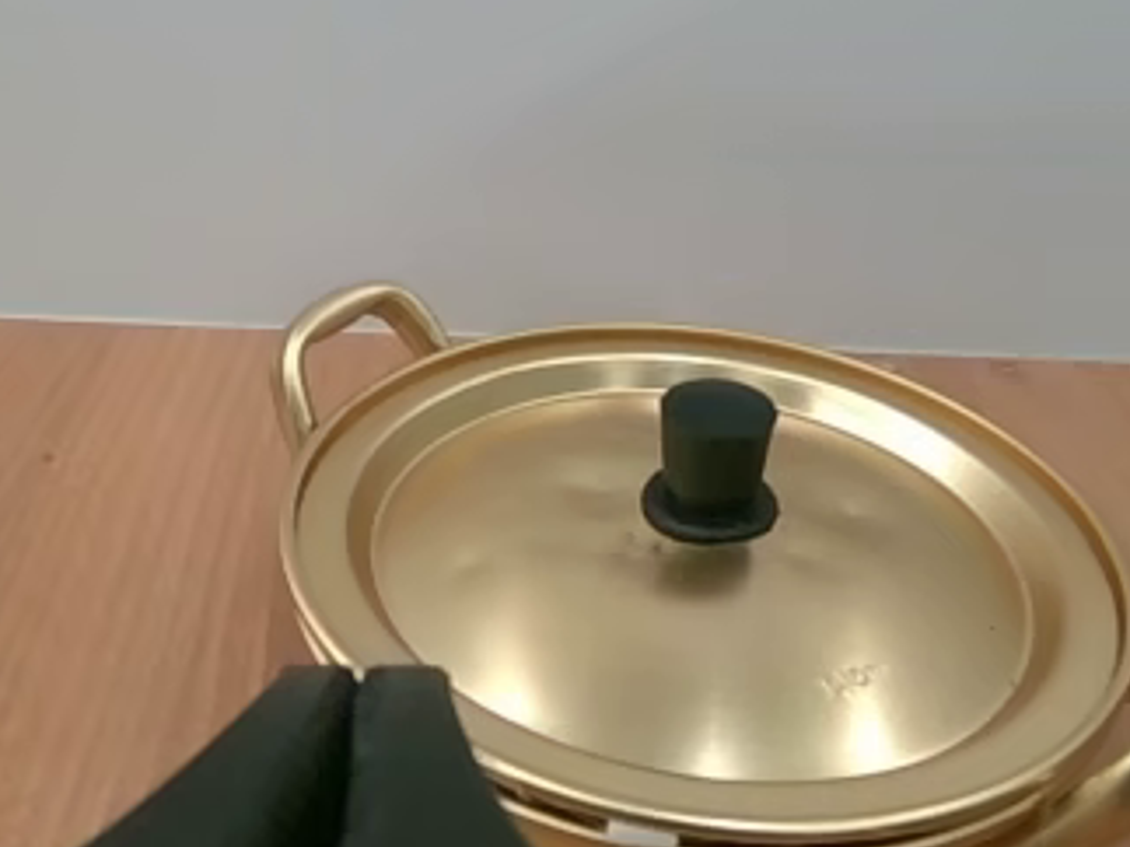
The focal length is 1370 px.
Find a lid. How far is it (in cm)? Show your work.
Pixel: (739, 593)
Endpoints: (293, 487), (1127, 685)
Size in the image = √((1127 − 293)² + (685 − 487)²) = 857 px
Physical size ≈ 16.3 cm
Distance from the camera = focal length × physical size ÷ size in the image = 1370 × 16.3 ÷ 857 = 26.1 cm
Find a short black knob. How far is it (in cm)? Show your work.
Pixel: (715, 421)
Endpoints: (711, 379), (711, 544)
Size in the image = 544 − 379 = 165 px
Physical size ≈ 3.2 cm
Distance from the camera = focal length × physical size ÷ size in the image = 1370 × 3.2 ÷ 165 = 26.6 cm
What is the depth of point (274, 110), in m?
0.470
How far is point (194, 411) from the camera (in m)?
0.455
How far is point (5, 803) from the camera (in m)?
0.302
